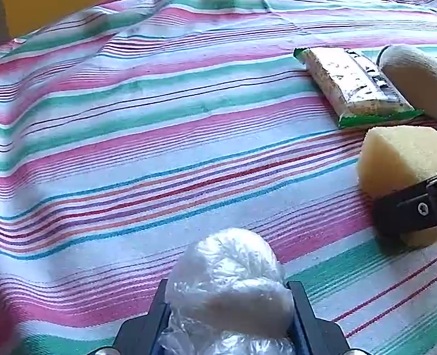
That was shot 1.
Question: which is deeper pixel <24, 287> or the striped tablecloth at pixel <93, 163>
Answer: the striped tablecloth at pixel <93, 163>

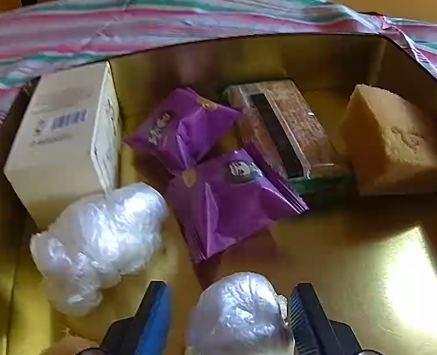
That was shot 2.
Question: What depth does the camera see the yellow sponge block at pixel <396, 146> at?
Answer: 0.168 m

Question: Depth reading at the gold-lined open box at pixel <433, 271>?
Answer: 0.160 m

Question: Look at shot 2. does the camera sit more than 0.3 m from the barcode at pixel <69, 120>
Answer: nope

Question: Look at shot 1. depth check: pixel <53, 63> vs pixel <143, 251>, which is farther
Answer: pixel <53, 63>

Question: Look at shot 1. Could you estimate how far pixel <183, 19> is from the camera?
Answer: 0.333 m

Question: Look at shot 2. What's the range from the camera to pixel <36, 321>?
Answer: 0.150 m

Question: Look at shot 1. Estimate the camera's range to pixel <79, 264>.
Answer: 0.135 m

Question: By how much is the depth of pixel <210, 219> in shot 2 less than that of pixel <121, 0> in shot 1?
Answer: 0.221 m

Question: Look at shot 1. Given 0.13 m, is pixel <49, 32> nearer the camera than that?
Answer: nope

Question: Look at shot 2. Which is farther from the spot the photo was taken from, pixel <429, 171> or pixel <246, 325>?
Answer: pixel <429, 171>

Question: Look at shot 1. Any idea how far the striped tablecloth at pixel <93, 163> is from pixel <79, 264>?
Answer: 0.066 m

